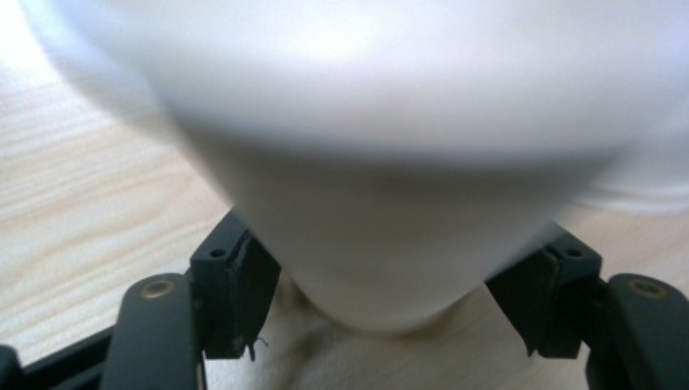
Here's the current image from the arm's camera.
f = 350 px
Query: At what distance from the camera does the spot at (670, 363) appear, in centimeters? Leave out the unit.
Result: 4.9
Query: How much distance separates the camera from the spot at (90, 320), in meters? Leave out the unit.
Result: 0.107
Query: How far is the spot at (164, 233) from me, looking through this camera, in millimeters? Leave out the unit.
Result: 123
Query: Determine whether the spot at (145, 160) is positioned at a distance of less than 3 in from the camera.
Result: No
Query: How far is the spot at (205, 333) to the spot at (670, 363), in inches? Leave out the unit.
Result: 3.0
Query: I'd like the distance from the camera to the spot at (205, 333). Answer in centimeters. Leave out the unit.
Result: 6.9
